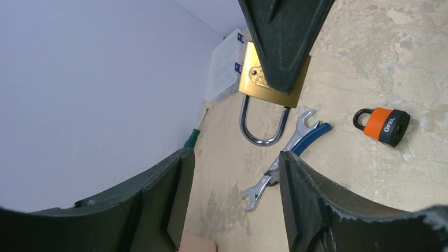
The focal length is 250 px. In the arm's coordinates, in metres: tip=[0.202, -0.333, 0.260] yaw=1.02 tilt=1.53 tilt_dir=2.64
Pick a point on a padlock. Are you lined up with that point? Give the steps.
Padlock: pixel (385, 127)
Going straight down, the gripper lands at: (408, 225)
Offset right in the picture ≈ 0.023 m, ignoring height (the point only appears left of the landing spot because of the viewpoint)
Offset up in the picture ≈ 0.107 m
Picture right, in the arm's axes = (cos(yaw), sin(yaw)) = (cos(1.02), sin(1.02)) = (0.523, 0.852)
Picture up, in the arm's axes = (-sin(yaw), cos(yaw)) = (-0.852, 0.523)
Move = offset right × picture right + offset up × picture up = 0.023 × (0.523, 0.852) + 0.107 × (-0.852, 0.523) = (-0.079, 0.076) m
Goal = tip + move = (0.202, -0.333) + (-0.079, 0.076) = (0.123, -0.257) m
Distance to move = √((-0.079)² + 0.076²) = 0.110 m
Lined up (within 0.02 m)? 0.110 ≥ 0.02, so no
